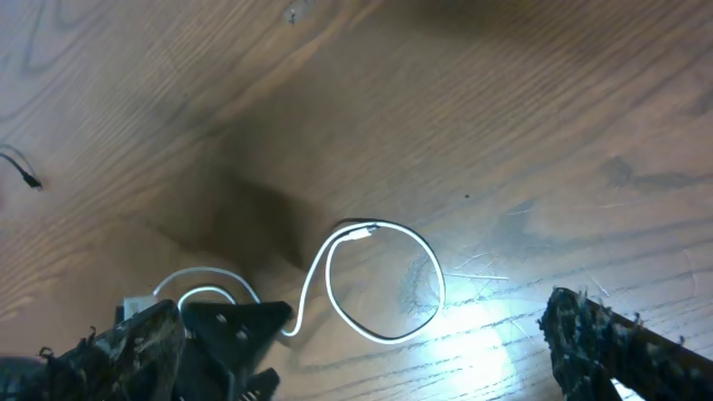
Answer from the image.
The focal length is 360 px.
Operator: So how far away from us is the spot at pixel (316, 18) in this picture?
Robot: about 11.6 in
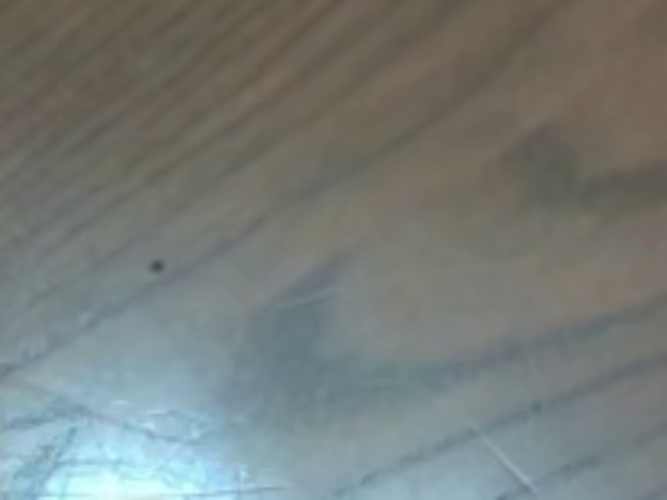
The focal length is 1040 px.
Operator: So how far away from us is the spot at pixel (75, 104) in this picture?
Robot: about 9.6 in
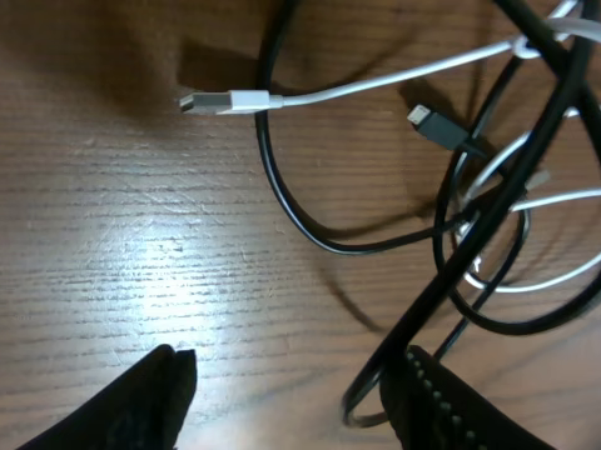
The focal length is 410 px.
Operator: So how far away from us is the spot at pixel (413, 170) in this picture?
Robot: about 6.9 in
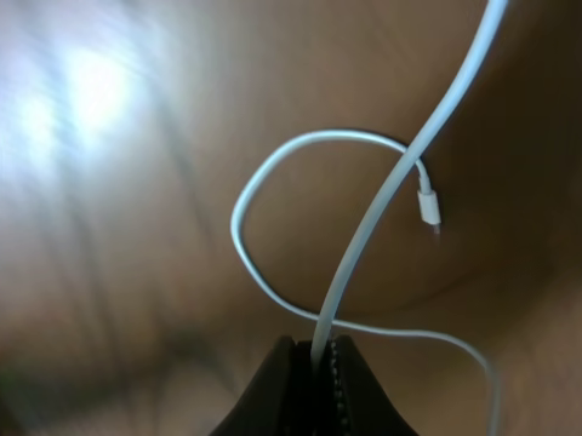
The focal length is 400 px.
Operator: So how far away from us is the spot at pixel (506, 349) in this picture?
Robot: about 9.6 in
